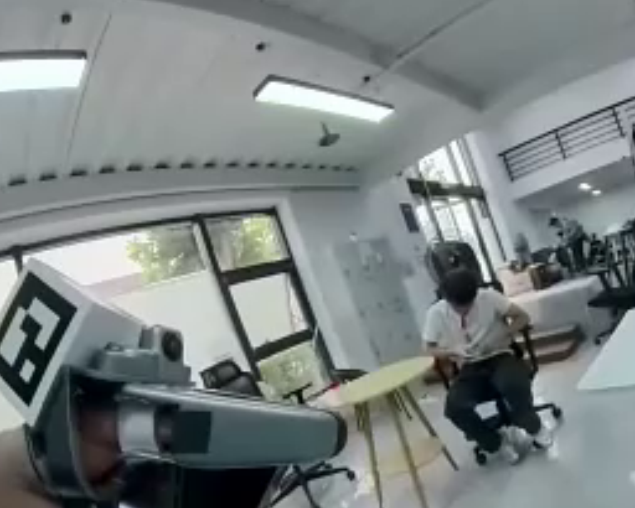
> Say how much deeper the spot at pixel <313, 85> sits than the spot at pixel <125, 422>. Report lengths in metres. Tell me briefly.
Approximately 2.32 m.
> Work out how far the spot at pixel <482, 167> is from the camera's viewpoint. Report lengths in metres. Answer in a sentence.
The camera is 6.38 m from the spot at pixel <482, 167>.
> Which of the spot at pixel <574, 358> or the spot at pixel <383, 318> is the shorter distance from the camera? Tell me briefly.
Should be the spot at pixel <574, 358>.
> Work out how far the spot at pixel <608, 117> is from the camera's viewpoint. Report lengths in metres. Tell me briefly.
6.25 m or so.
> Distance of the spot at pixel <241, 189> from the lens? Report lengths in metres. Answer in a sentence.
I'd estimate 4.25 m.
